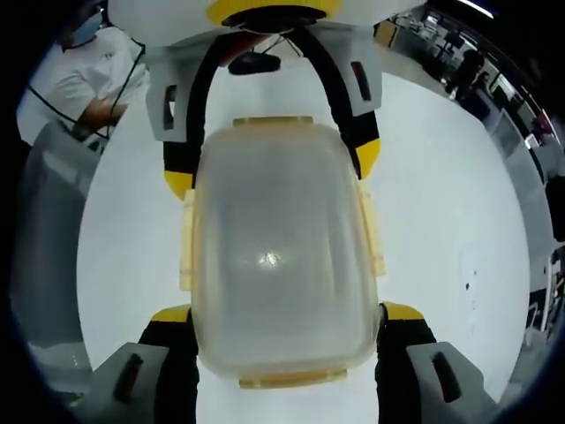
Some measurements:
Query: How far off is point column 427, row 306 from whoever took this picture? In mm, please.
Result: 153 mm
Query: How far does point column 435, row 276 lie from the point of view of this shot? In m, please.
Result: 0.17 m
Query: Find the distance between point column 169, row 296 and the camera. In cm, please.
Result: 15 cm
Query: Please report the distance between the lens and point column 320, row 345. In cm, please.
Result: 9 cm
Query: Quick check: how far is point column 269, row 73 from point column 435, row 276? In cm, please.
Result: 41 cm
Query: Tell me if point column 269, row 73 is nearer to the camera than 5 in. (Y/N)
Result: N
